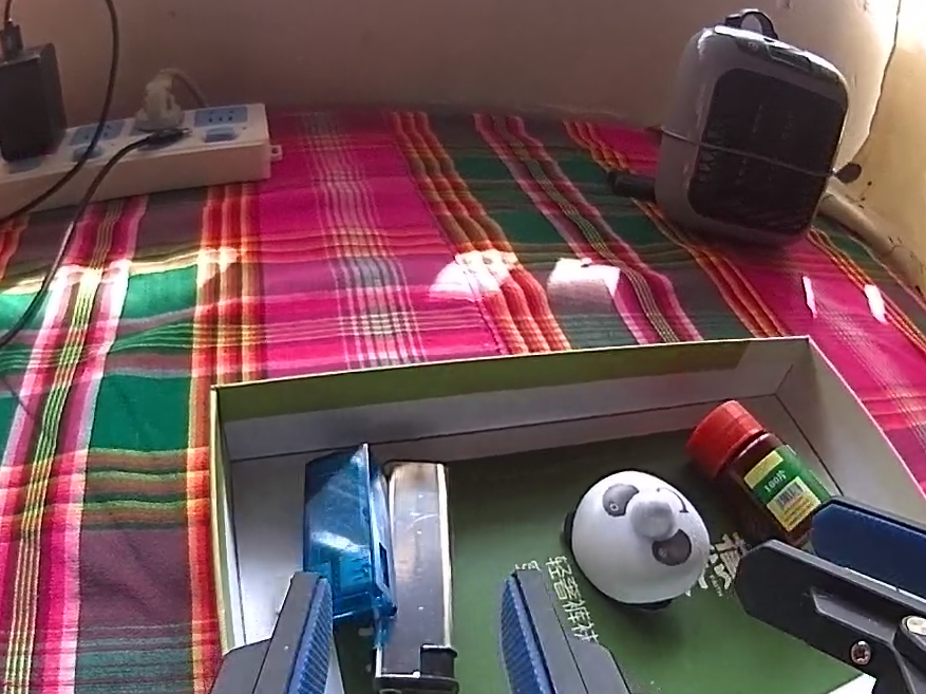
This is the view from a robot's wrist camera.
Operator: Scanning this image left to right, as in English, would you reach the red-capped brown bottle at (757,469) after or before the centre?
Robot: after
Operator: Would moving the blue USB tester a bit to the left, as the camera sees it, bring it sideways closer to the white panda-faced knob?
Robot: no
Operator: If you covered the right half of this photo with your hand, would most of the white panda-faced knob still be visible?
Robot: no
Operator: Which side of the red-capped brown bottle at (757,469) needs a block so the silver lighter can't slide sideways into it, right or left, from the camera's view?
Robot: left
